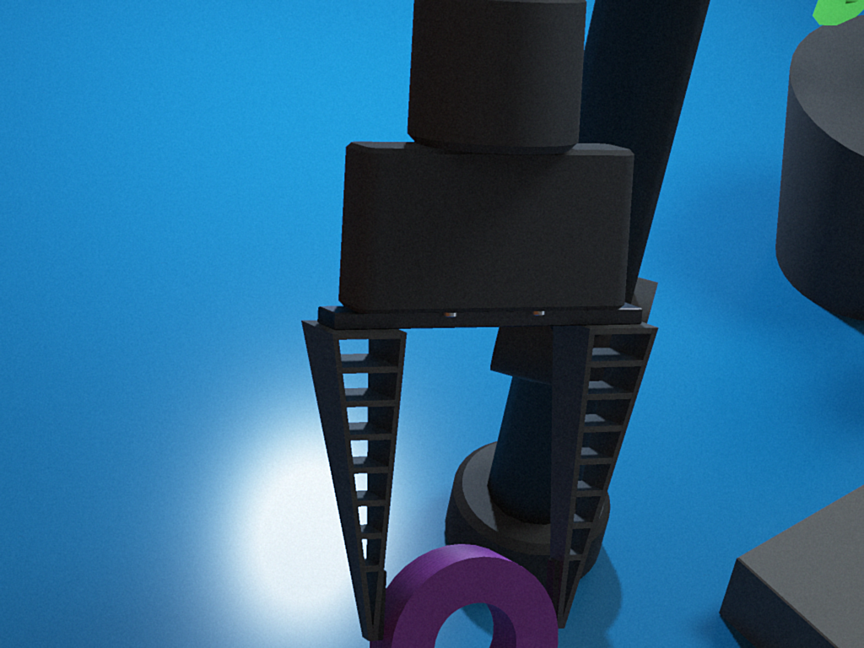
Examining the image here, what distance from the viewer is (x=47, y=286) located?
160.5cm

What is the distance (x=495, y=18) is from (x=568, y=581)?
0.211 m

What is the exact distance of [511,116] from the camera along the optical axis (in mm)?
1009

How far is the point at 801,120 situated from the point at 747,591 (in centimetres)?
28.1

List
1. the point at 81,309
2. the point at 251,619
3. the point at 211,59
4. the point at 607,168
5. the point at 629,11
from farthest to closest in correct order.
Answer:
the point at 211,59, the point at 81,309, the point at 251,619, the point at 629,11, the point at 607,168

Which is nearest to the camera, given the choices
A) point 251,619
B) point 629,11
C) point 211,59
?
point 629,11

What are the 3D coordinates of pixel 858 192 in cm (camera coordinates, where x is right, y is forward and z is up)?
(22.8, 160.8, 7.0)

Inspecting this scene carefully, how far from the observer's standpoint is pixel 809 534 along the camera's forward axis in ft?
4.901

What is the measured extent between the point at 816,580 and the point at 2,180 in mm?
509

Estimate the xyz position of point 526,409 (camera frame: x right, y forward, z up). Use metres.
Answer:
(0.045, 1.436, -0.041)

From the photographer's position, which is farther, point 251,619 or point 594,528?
point 251,619

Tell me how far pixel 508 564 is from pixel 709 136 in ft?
2.508

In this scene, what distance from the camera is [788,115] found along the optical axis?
1.640m

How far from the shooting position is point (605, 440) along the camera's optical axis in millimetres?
1076

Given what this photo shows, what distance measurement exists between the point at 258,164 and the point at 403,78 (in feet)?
0.411

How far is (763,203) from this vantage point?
1.746 m

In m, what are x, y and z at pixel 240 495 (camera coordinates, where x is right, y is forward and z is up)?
(-0.096, 1.514, -0.087)

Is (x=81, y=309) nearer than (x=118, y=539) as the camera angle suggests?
No

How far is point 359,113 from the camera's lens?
5.745 ft

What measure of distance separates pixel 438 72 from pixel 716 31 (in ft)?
2.859

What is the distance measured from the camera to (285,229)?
5.467ft

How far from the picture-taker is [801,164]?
5.359ft

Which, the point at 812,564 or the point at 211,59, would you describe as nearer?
the point at 812,564
